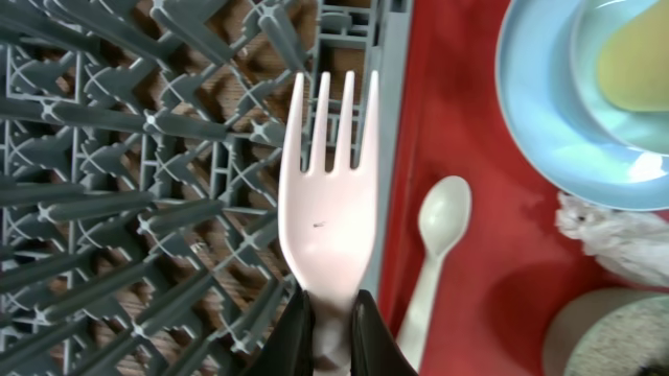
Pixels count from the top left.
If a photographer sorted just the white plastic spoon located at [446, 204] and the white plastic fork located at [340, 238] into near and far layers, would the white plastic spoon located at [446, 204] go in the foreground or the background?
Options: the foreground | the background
the background

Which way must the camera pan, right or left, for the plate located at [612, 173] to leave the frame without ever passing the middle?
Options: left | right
left

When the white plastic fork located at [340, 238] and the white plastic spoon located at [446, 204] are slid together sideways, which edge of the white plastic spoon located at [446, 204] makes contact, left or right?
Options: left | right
left

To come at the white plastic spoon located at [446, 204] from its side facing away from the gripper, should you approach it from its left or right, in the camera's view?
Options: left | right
right

